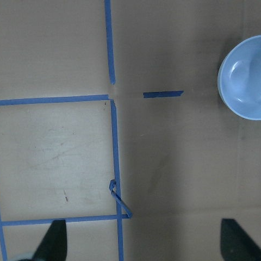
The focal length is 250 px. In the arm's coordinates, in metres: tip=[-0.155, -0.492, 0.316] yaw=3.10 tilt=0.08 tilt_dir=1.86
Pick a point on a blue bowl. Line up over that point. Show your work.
Blue bowl: pixel (251, 77)
Where the gripper would land: (127, 131)
Error right in the image ~ 0.225 m
Error up in the image ~ 0.097 m
Image right, in the arm's axes = (cos(yaw), sin(yaw)) = (cos(3.10), sin(3.10)) = (-0.999, 0.042)
Image up, in the arm's axes = (-sin(yaw), cos(yaw)) = (-0.042, -0.999)
Move = error right * image right + error up * image up = 0.225 * (-0.999, 0.042) + 0.097 * (-0.042, -0.999) = (-0.229, -0.087) m
Goal = tip + move = (-0.155, -0.492) + (-0.229, -0.087) = (-0.384, -0.579) m
Length of the move = sqrt((-0.229)**2 + (-0.087)**2) = 0.245 m
Already lined up (within 0.02 m)? 0.245 >= 0.02, so no
